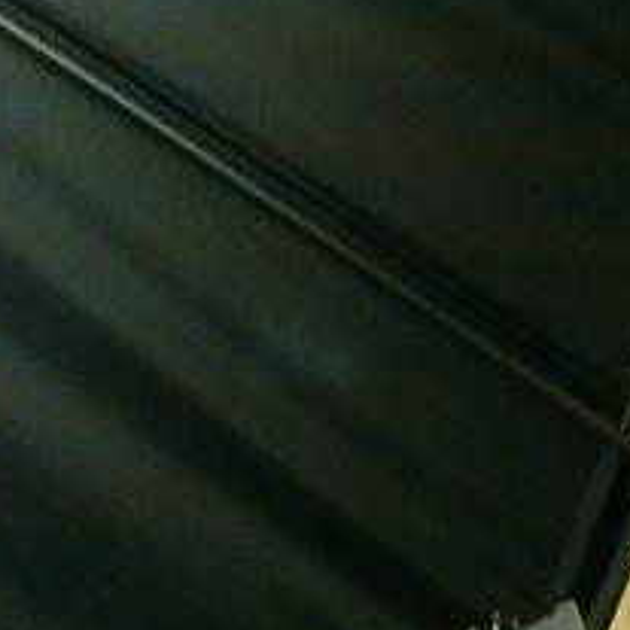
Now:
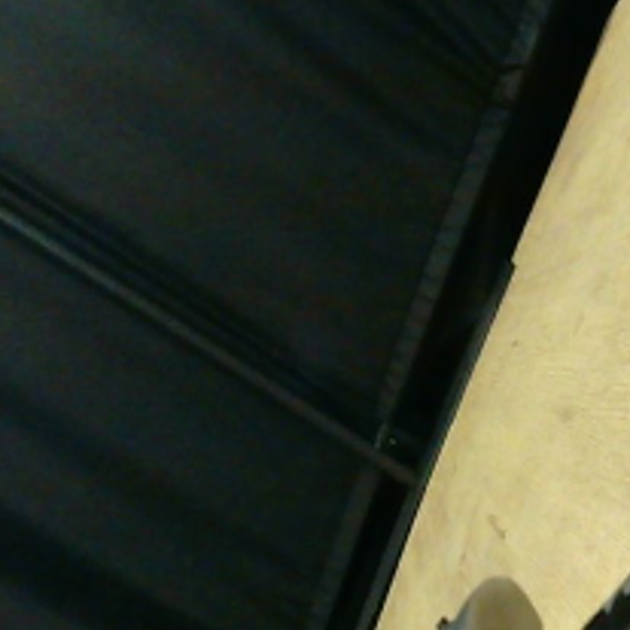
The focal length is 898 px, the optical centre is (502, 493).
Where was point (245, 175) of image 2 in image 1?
[496, 142]
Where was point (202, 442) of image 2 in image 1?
[445, 419]
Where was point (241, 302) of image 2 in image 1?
[488, 275]
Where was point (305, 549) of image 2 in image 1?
[544, 530]
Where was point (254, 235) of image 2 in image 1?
[503, 205]
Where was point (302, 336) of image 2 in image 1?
[548, 309]
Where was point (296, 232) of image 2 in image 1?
[546, 201]
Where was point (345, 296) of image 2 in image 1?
[594, 267]
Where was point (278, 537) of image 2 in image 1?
[517, 516]
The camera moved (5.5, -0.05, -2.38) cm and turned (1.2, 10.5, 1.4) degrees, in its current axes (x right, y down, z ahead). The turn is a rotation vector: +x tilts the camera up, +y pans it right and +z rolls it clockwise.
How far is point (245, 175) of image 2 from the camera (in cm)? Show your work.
Same point in image 1: (496, 142)
Lens distortion: small
Corrected for the turn = (496, 142) rotated by (-1.2, -10.5, -1.4) degrees = (322, 159)
Disparity in x = 322 - 245 = 77 px
Pixels from centre = 322 - 502 = -180 px
Depth = (focal length * move right - pixels from centre * move ahead) / disparity = (898 * 5.5 - (-180) * (-2.38)) / 77 = (4939 - 428.4) / 77 = 4510.6 / 77 = 58.6 cm
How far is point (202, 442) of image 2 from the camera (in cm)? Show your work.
Same point in image 1: (445, 419)
Lens distortion: small
Corrected for the turn = (445, 419) rotated by (-1.2, -10.5, -1.4) degrees = (274, 440)
Disparity in x = 274 - 202 = 72 px
Pixels from centre = 274 - 502 = -228 px
Depth = (focal length * move right - pixels from centre * move ahead) / disparity = (898 * 5.5 - (-228) * (-2.38)) / 72 = (4939 - 542.64) / 72 = 4396.36 / 72 = 61.1 cm
